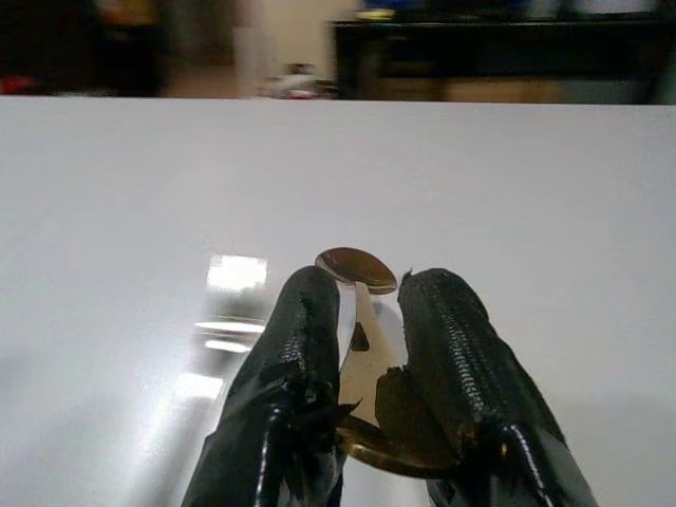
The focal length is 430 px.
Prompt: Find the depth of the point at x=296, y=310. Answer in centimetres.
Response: The point at x=296, y=310 sits about 7.9 centimetres away.

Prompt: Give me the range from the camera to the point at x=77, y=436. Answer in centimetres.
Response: 17.0 centimetres or so.

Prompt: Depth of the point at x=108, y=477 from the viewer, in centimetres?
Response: I'd estimate 15.7 centimetres.

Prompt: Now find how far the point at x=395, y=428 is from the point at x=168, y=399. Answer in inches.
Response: About 5.7 inches, straight-line.

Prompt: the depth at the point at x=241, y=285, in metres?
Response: 0.247 metres from the camera.

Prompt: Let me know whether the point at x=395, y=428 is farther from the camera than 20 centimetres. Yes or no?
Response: no

